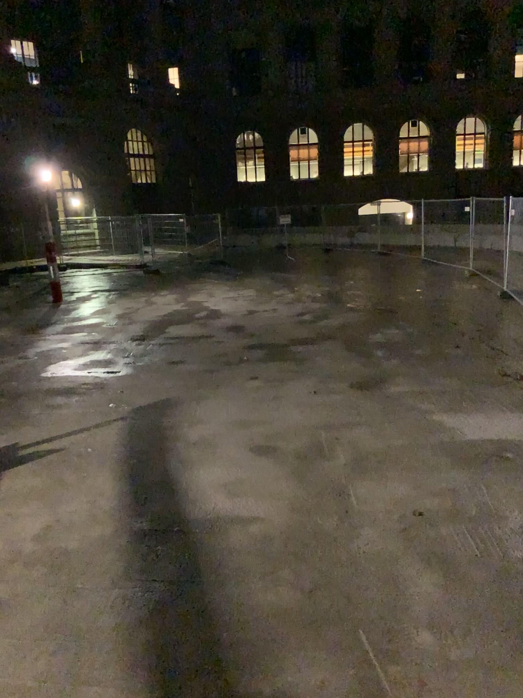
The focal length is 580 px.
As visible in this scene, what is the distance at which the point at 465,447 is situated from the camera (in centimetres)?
467

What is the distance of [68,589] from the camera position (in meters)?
3.26

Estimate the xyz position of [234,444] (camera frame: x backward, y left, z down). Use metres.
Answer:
(-4.98, 0.22, 0.89)

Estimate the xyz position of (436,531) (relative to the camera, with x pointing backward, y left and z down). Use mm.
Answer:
(-3598, -1092, 1183)

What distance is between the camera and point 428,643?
277 cm

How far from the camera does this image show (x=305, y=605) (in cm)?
305

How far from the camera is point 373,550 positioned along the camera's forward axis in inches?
136

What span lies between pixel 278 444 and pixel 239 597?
1.91m

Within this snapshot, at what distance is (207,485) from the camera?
4301mm

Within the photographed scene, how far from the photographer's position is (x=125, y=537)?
371 cm

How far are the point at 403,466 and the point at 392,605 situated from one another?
152 cm

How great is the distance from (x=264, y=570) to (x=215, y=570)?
0.29 metres

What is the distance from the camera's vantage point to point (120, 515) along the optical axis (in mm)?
3959

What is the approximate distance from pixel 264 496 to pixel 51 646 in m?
1.68

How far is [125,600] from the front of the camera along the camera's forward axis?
3156 mm

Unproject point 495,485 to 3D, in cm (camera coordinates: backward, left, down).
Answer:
(-408, -166, 101)
